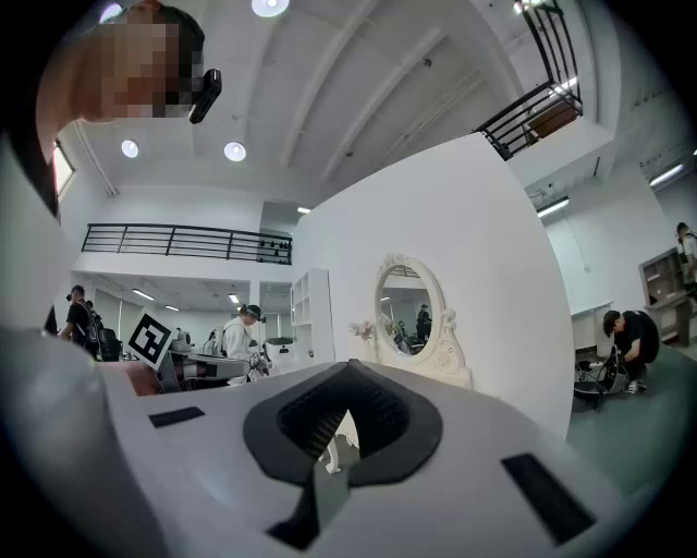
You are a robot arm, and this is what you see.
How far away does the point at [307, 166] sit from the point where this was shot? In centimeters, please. about 443.3 centimeters
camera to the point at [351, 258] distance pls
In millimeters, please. about 1577 millimeters
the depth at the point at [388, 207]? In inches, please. about 46.2 inches
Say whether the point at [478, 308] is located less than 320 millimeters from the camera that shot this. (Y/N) N
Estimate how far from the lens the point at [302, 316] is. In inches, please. about 79.5 inches
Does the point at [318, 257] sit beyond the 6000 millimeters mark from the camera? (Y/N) N
